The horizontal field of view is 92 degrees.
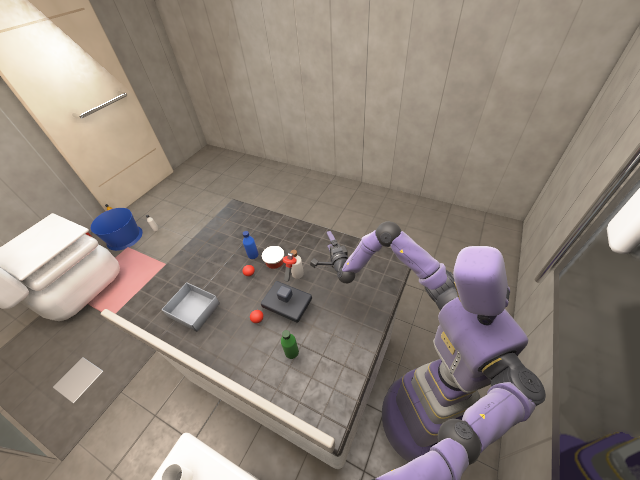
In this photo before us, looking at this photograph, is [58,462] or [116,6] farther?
[116,6]

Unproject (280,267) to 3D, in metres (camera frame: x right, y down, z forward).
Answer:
(-0.187, 0.130, 1.460)

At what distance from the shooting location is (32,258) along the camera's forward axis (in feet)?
6.596

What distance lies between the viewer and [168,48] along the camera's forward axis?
3.102 metres

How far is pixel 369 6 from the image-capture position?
2.112 metres

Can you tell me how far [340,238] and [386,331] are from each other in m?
0.528

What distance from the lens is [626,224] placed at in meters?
0.920

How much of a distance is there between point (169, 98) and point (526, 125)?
3319mm

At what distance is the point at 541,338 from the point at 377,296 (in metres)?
0.937

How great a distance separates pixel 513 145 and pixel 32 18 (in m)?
3.522

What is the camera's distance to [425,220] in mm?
2766

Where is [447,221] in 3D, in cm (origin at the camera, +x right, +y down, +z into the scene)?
(113.3, -16.4, 274.0)

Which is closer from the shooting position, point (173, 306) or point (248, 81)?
point (173, 306)

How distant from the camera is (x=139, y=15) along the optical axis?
2.772 metres

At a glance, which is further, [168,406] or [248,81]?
[248,81]

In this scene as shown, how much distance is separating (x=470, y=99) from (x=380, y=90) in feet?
2.214

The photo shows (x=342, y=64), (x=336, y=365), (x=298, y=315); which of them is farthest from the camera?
(x=342, y=64)

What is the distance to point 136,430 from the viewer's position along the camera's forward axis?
70.02 inches

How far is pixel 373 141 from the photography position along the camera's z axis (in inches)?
110.85

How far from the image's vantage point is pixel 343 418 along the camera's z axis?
40.07 inches

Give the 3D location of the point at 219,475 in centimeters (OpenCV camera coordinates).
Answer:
(-30.5, 71.5, 93.6)

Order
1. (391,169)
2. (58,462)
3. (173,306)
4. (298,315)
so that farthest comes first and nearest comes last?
(391,169) > (58,462) > (173,306) > (298,315)

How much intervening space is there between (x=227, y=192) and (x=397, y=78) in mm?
1933
